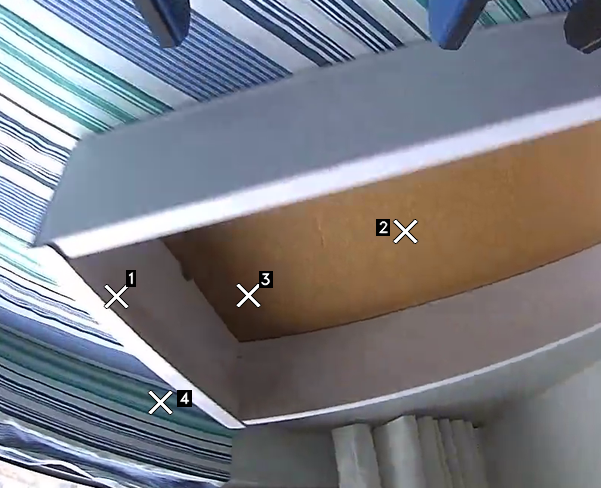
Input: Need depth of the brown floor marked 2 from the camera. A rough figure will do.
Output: Approx. 393 mm.
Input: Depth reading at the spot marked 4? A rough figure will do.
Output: Approx. 595 mm.
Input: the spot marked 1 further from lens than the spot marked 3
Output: No.
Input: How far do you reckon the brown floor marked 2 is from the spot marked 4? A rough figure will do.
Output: Approx. 417 mm.
